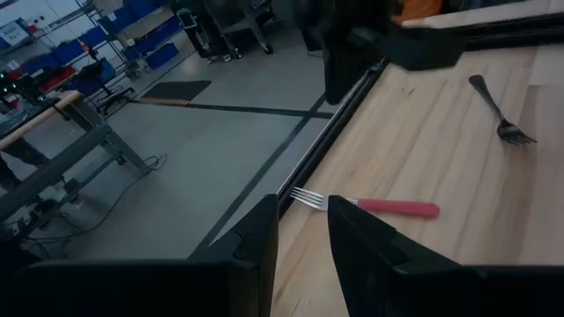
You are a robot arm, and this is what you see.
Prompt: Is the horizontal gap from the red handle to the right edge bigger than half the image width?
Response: no

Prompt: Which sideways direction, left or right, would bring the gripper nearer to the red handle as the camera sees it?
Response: right

